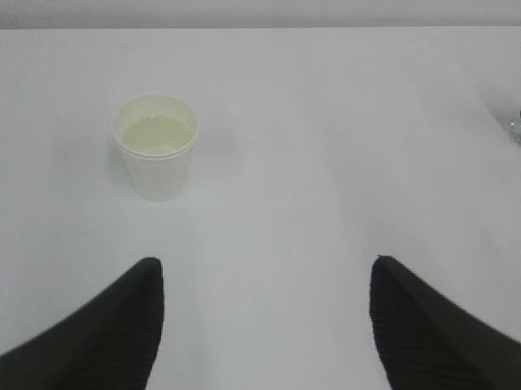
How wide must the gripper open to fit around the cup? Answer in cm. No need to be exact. 7 cm.
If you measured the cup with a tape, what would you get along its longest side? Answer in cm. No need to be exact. 10 cm.
